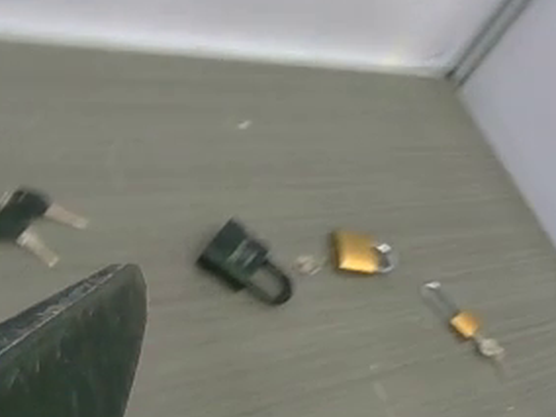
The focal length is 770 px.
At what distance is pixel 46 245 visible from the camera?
0.657m

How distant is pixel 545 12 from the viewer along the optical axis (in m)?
1.038

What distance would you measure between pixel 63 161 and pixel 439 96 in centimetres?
56.8

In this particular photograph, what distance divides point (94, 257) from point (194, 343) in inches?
4.38

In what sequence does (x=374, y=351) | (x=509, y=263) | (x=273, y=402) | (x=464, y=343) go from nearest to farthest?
1. (x=273, y=402)
2. (x=374, y=351)
3. (x=464, y=343)
4. (x=509, y=263)

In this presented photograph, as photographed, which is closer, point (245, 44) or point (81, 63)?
point (81, 63)

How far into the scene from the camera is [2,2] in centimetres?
78.1

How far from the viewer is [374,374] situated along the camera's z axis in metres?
0.716

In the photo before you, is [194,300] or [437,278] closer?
[194,300]

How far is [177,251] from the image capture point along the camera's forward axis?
71.1cm

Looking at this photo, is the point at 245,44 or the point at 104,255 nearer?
the point at 104,255

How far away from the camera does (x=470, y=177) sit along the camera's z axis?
987 millimetres

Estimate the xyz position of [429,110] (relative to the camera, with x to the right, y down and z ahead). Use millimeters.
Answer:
(211, -135, 1047)

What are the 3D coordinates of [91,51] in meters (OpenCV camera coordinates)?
(-0.192, -0.163, 0.827)

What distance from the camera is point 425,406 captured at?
720mm

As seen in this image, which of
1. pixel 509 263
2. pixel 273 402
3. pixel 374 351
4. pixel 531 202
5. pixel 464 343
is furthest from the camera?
pixel 531 202

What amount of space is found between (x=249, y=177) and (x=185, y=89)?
128mm

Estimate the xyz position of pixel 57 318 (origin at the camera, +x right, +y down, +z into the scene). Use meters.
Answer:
(-0.031, 0.016, 0.115)

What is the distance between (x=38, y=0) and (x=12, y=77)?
0.296 feet

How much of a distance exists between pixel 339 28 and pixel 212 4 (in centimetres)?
19.2

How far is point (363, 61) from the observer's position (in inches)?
41.15

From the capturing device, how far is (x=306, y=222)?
80.6cm

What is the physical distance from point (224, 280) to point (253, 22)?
365mm
